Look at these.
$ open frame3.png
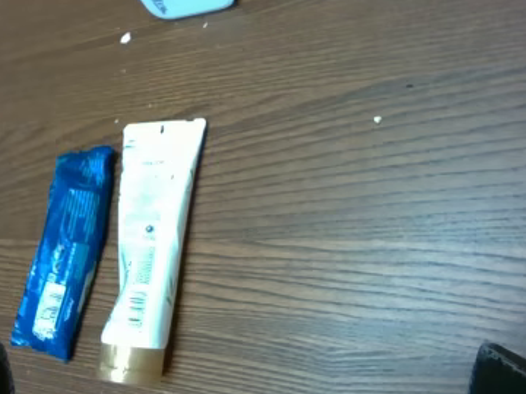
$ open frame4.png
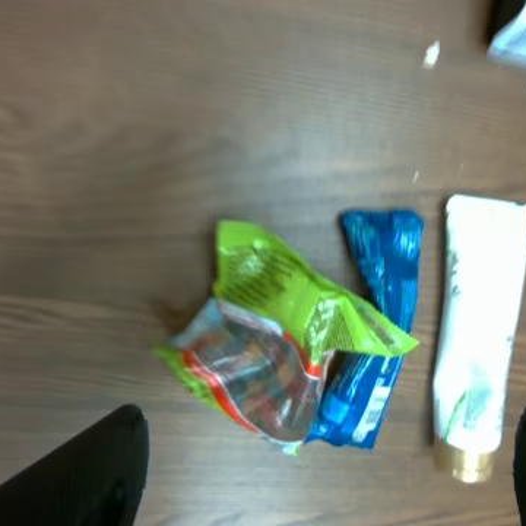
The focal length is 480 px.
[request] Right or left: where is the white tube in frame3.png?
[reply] left
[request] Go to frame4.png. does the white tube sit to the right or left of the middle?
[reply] right
